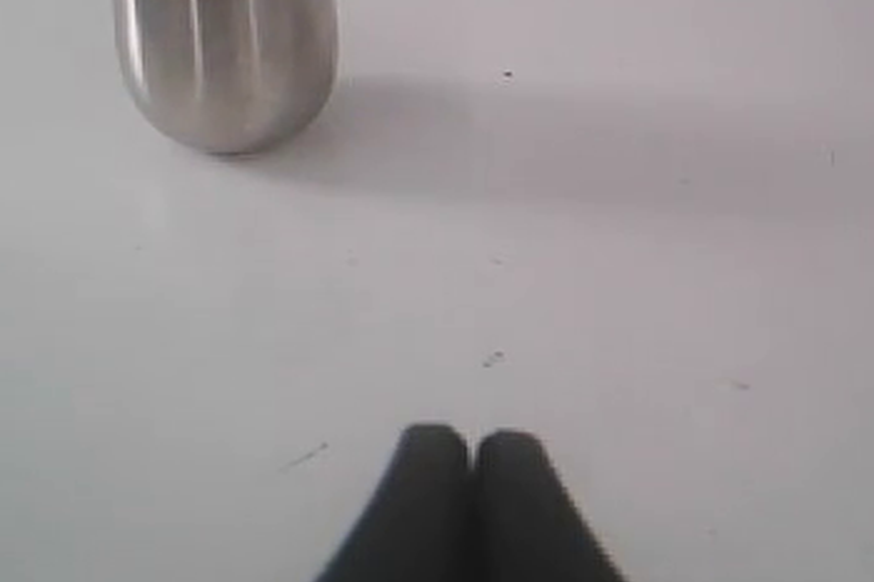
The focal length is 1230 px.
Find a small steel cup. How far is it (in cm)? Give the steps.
Location: (206, 48)
Endpoints: (119, 27), (333, 8)
Span in pixels = √((333 − 119)² + (27 − 8)²) = 215 px
Actual span ≈ 7.1 cm
Distance = focal length × actual span ÷ span in pixels = 1230 × 7.1 ÷ 215 = 40.6 cm
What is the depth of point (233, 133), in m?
0.419
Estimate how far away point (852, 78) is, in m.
0.492
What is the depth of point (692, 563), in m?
0.305
